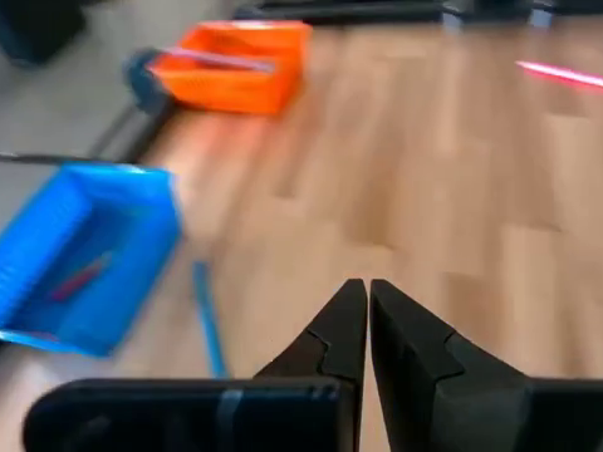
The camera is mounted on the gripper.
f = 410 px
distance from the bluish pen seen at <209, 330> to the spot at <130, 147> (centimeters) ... 25
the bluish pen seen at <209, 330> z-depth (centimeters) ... 30
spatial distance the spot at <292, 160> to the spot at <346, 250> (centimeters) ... 13
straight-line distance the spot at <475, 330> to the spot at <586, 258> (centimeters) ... 10
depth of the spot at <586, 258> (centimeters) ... 27
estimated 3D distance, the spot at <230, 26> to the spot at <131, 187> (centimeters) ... 27
